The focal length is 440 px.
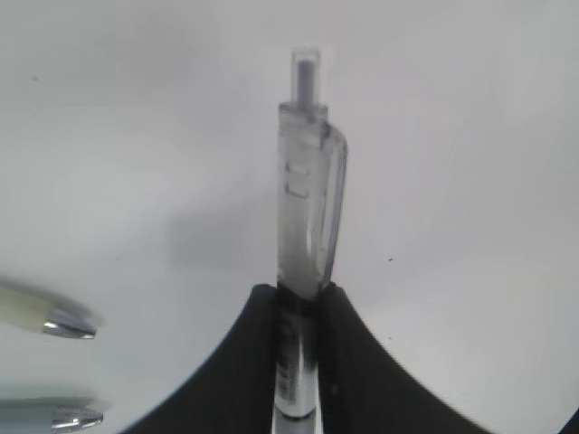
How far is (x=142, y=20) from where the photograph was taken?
5.82 inches

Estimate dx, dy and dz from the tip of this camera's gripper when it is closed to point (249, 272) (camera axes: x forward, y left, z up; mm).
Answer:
(51, 18, 4)

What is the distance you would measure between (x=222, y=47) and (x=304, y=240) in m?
0.083

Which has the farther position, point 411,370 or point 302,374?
point 411,370

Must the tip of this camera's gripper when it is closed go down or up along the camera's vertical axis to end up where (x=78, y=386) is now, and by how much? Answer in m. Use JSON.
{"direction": "down", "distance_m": 0.041}

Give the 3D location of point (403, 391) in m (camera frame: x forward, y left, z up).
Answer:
(0.072, -0.018, -0.031)

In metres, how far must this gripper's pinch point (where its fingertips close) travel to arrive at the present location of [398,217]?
0.072

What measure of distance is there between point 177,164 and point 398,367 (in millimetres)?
109

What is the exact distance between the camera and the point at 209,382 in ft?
0.246

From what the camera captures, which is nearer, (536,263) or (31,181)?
(31,181)

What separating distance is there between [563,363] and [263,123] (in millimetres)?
169

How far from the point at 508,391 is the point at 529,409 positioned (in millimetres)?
15

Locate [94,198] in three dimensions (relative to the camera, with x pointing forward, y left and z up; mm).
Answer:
(160, 70, 1)

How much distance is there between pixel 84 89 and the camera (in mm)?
151

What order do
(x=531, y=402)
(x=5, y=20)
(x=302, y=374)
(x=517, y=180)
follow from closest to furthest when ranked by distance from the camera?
(x=302, y=374)
(x=5, y=20)
(x=517, y=180)
(x=531, y=402)

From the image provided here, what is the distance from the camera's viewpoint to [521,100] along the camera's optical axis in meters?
0.168

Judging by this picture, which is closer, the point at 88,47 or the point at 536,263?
the point at 88,47

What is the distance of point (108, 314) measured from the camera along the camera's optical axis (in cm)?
17.0

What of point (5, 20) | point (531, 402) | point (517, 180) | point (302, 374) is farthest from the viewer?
point (531, 402)

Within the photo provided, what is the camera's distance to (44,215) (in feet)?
0.523

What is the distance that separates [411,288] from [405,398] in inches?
4.57

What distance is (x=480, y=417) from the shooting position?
0.200m

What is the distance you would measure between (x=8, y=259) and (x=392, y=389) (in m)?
0.148

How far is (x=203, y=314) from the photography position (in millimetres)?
175

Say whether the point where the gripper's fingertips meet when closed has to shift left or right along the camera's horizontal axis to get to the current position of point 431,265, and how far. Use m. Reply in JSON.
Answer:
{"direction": "right", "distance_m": 0.055}

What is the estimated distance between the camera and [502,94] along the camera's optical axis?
0.167m

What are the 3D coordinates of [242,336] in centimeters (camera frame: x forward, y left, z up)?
(9.1, 1.0, -2.8)
